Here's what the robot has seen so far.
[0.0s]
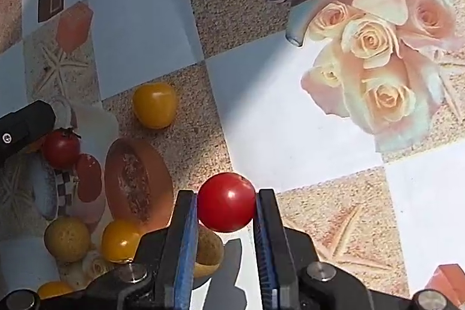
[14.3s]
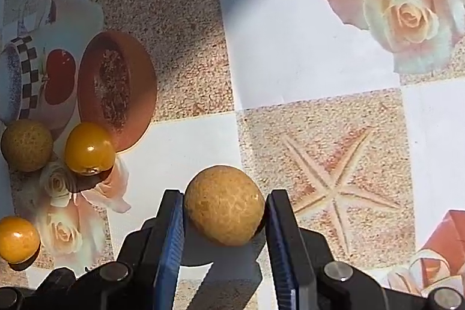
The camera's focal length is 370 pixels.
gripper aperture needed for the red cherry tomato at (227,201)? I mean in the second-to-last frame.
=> 1.8 cm
